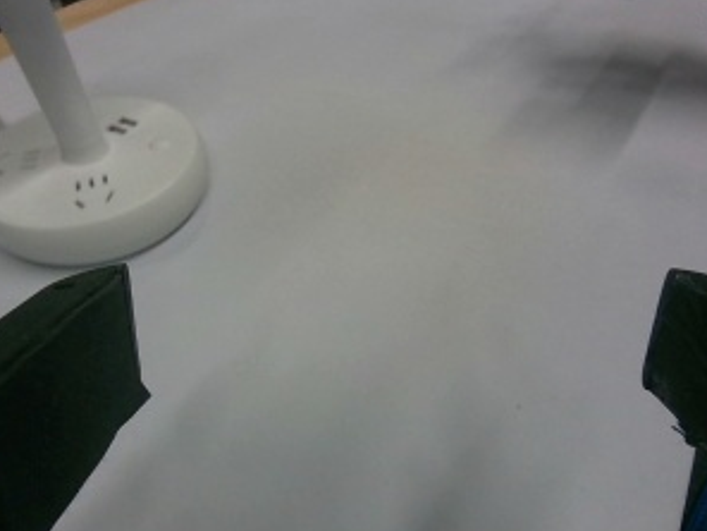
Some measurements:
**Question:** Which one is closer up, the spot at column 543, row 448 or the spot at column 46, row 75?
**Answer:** The spot at column 543, row 448.

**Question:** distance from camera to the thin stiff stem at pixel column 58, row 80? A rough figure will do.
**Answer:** About 23 cm.

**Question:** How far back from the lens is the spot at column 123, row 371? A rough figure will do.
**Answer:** About 8 cm.

